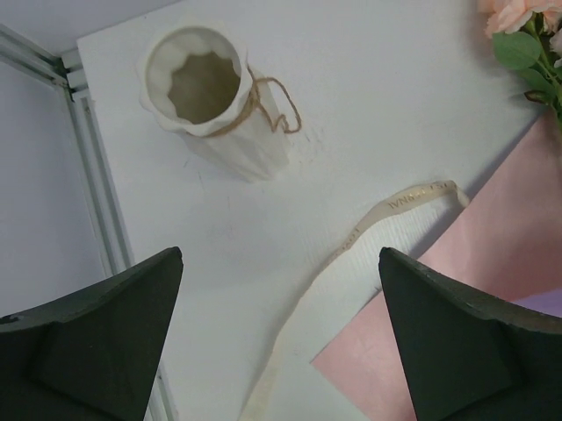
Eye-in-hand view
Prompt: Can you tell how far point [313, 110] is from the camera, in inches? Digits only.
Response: 16.8

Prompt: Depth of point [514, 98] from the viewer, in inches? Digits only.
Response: 15.8

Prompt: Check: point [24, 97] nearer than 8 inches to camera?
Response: nope

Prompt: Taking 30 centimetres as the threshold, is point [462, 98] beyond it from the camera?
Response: yep

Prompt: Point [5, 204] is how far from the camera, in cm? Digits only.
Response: 37.7

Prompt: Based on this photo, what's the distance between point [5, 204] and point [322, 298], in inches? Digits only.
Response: 14.8

